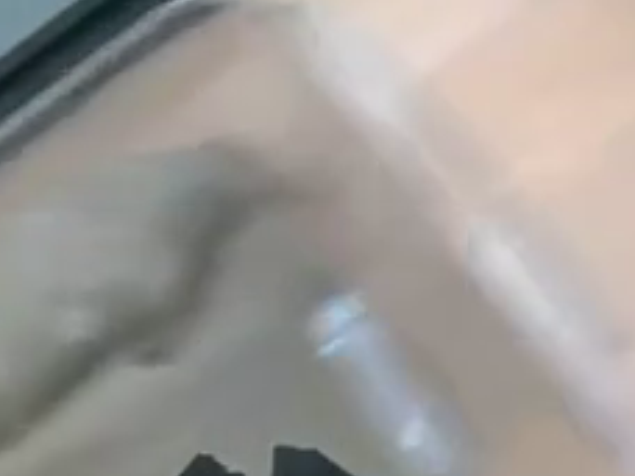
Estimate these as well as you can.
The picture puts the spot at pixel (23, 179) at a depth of 296 mm.
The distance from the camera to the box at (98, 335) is 281 mm.
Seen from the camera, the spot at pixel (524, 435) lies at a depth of 284 mm.
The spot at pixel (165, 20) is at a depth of 304 mm.
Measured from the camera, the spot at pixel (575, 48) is 304 mm away.
